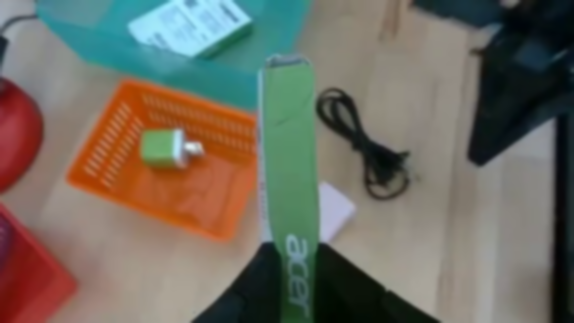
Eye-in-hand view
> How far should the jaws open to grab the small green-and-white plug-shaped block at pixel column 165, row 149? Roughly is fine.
About 4 centimeters.
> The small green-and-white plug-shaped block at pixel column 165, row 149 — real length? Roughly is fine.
About 6 centimeters.
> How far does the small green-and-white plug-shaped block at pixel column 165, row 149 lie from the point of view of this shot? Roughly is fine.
About 33 centimeters.
